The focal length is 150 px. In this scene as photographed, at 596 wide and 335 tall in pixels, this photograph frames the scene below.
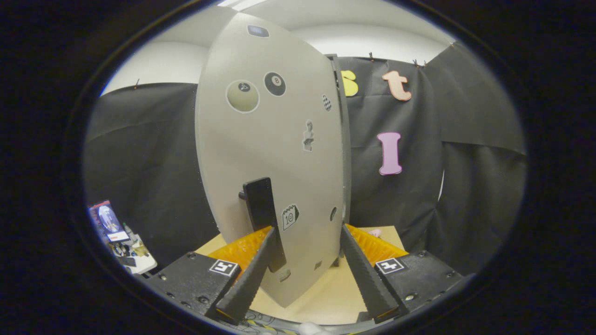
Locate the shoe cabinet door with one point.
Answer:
[280, 140]

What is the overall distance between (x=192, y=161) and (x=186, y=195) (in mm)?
321

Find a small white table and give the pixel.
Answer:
[145, 264]

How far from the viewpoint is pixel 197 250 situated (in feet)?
1.955

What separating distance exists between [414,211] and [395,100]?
2.912ft

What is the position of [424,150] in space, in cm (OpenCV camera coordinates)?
(78.9, -14.3, 72.0)

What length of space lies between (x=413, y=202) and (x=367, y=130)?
0.664 meters

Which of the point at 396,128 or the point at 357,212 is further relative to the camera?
the point at 357,212

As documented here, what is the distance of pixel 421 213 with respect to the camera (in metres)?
0.784

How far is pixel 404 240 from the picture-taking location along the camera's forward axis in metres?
0.865

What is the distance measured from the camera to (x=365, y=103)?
2.701 ft

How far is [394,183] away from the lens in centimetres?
85.7

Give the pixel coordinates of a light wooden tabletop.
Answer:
(325, 298)

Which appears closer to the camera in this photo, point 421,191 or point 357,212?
point 421,191

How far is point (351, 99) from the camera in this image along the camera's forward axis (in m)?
0.855

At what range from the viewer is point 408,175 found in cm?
80.4

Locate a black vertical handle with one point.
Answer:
(261, 209)

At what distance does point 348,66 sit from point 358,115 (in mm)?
446

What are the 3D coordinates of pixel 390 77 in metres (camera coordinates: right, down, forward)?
(0.600, -0.712, 0.685)

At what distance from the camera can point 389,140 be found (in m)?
0.814
